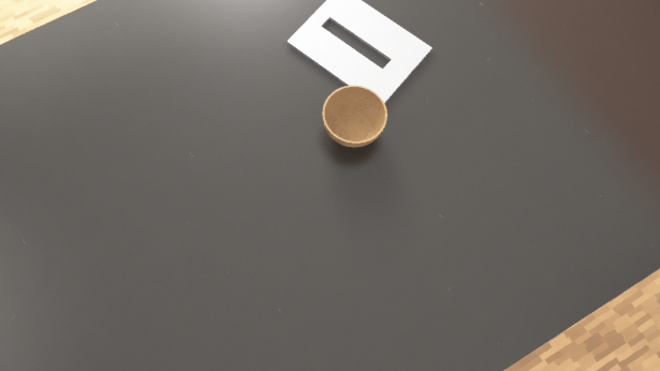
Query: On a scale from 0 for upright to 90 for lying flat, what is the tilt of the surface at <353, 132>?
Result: around 90°
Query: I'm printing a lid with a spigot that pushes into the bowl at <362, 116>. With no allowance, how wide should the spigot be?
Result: around 102 mm
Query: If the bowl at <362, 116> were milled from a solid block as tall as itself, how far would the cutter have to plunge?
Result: around 47 mm
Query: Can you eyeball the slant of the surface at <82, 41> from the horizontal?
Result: around 0°
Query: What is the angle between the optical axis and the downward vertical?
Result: around 20°
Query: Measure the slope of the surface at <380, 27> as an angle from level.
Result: around 0°
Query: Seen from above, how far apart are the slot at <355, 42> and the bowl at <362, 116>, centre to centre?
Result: around 168 mm
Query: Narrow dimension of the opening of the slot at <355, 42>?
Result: around 28 mm
